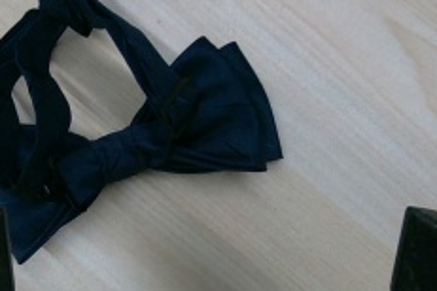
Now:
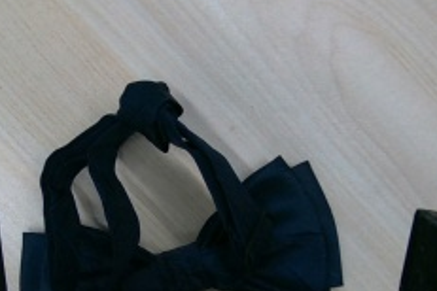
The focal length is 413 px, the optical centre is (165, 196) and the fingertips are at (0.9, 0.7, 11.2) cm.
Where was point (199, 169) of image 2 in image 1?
[118, 48]
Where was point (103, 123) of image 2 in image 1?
[27, 19]
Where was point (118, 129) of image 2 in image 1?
[42, 22]
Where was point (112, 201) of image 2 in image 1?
[39, 87]
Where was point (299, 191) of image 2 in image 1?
[227, 68]
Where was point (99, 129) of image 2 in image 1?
[25, 26]
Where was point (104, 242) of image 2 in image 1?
[37, 130]
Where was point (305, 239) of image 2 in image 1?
[234, 110]
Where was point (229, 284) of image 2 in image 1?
[160, 156]
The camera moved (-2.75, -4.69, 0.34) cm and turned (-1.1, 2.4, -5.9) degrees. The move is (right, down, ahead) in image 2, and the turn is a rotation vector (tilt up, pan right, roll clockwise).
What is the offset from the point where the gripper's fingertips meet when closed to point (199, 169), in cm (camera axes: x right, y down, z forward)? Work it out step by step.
Match in image 1: (118, 48)
Lens distortion: small
Corrected for the turn = (118, 48) rotated by (1.1, -2.4, 5.9) degrees = (116, 33)
Parallax in y = 33 - 169 = -136 px
Pixels from centre = 33 - 196 = -163 px
Depth = (focal length · move down - pixels from centre · move ahead) / parallax = (413 · (-4.69) - (-163) · 0.34) / (-136) = (-1936.97 - (-55.42)) / (-136) = -1881.55 / (-136) = 13.8 cm
Right of the camera = (x - centre x) · depth / focal length = (199 - 165) · 13.8 / 413 = 1.1 cm
Down from the camera = (y - centre y) · depth / focal length = (169 - 196) · 13.8 / 413 = -0.9 cm
From the fingertips = (right, down, depth) - fingertips = (1.1, -0.9, 13.8) - (0.9, 0.7, 11.2) = (0.2, -1.6, 2.6) cm
If I closed now, would that point be between the fingertips? no
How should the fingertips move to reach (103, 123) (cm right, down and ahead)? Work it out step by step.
Match in image 1: (27, 19)
Lens distortion: small
Corrected for the turn = (27, 19) rotated by (1.1, -2.4, 5.9) degrees = (26, -8)
Parallax in y = -8 - 123 = -131 px
Pixels from centre = -8 - 196 = -204 px
Depth = (focal length · move down - pixels from centre · move ahead) / parallax = (413 · (-4.69) - (-204) · 0.34) / (-131) = (-1936.97 - (-69.36)) / (-131) = -1867.61 / (-131) = 14.3 cm
Right of the camera = (x - centre x) · depth / focal length = (103 - 165) · 14.3 / 413 = -2.1 cm
Down from the camera = (y - centre y) · depth / focal length = (123 - 196) · 14.3 / 413 = -2.5 cm
From the fingertips = (right, down, depth) - fingertips = (-2.1, -2.5, 14.3) - (0.9, 0.7, 11.2) = (-3.0, -3.2, 3.1) cm
If I closed now, would that point be between the fingertips? no
